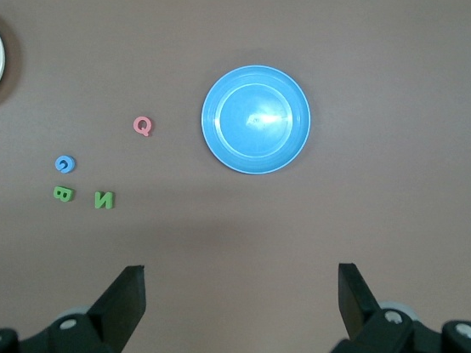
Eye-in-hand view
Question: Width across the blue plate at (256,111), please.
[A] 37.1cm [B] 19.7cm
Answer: B

